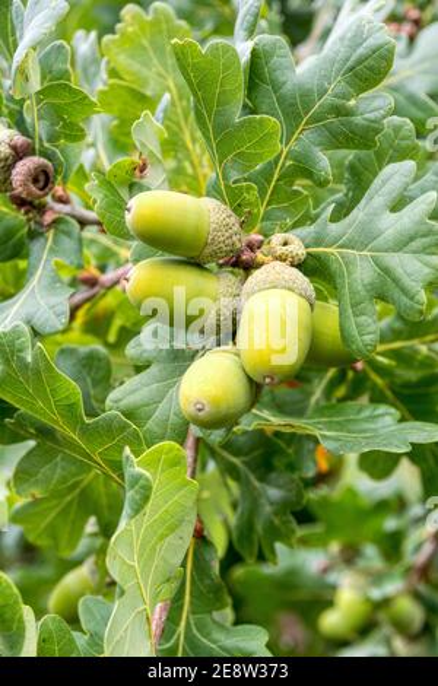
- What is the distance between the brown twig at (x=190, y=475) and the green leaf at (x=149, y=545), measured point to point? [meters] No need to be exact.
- 0.05 m.
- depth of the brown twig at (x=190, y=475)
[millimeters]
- 454 mm.
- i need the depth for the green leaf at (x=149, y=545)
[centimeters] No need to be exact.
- 40 cm.
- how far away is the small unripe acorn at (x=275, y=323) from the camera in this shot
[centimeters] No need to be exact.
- 40 cm.
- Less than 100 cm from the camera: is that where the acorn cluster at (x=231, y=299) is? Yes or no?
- Yes.
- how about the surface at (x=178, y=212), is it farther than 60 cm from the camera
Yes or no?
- No.
